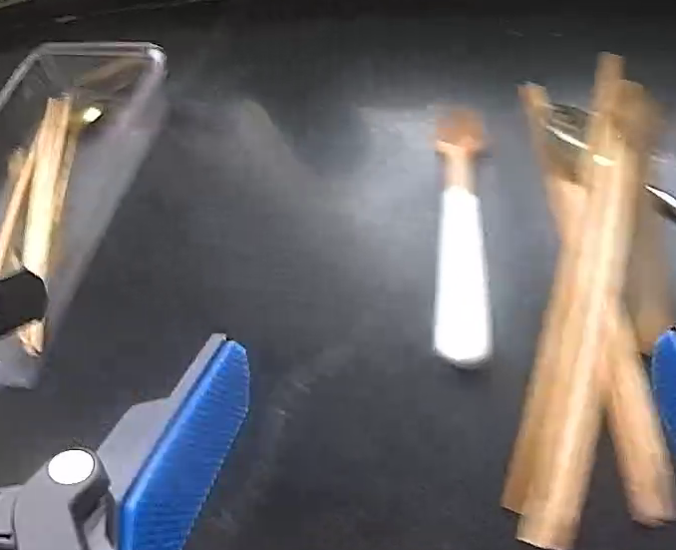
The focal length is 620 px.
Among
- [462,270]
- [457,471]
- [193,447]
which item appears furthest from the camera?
[462,270]

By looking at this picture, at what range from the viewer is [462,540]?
0.807 ft

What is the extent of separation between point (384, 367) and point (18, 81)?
1.381 ft

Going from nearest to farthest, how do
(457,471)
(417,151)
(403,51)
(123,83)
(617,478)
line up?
1. (617,478)
2. (457,471)
3. (417,151)
4. (403,51)
5. (123,83)

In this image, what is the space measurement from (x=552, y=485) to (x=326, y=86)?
0.904 feet

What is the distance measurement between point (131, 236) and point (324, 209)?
14.5 centimetres

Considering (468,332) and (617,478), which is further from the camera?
(468,332)

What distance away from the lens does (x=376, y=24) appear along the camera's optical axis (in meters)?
0.392

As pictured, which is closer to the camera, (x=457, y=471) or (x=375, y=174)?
(x=457, y=471)

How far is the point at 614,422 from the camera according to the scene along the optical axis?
0.236 meters

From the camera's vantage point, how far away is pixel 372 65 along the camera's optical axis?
1.233 feet

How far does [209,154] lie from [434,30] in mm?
169

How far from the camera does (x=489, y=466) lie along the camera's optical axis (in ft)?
0.834

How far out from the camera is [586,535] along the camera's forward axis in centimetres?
22.6

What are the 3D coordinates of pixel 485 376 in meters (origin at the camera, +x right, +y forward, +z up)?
(0.065, 0.271, -0.047)

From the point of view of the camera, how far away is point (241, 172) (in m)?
0.381

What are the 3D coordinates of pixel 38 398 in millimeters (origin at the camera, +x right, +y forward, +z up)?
(-205, 375, -88)

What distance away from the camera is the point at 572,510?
23.1 centimetres

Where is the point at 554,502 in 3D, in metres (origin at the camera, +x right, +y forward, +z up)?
(0.083, 0.227, -0.095)

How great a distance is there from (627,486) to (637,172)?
148mm

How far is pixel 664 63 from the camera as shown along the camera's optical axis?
11.57 inches

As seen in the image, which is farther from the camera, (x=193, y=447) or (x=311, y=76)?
(x=311, y=76)

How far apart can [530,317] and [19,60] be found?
2.013 ft
